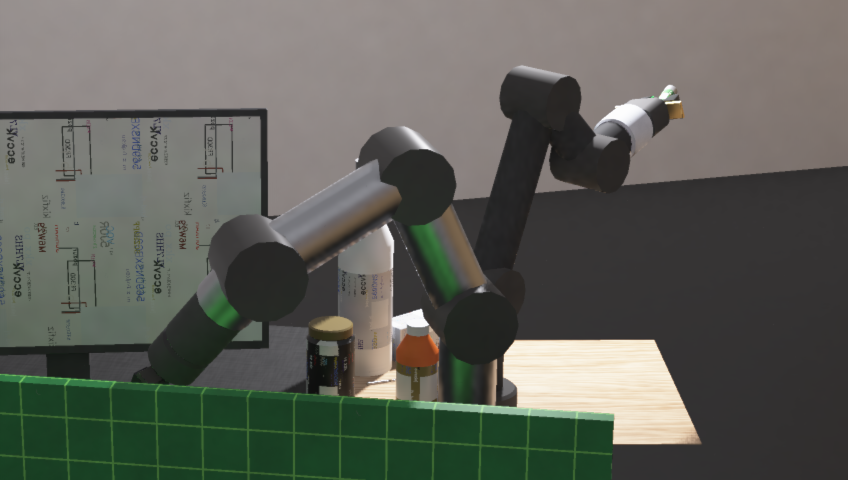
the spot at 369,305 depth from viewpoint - 2.77 m
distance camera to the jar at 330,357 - 2.65 m
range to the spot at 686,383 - 4.56 m
